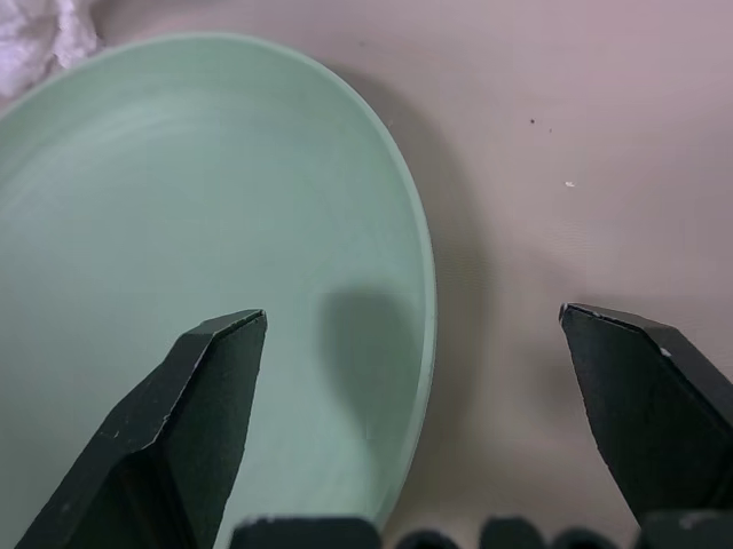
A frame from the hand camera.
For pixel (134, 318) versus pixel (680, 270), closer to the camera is pixel (680, 270).
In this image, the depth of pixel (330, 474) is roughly 111mm.
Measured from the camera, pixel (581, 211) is 120mm away.
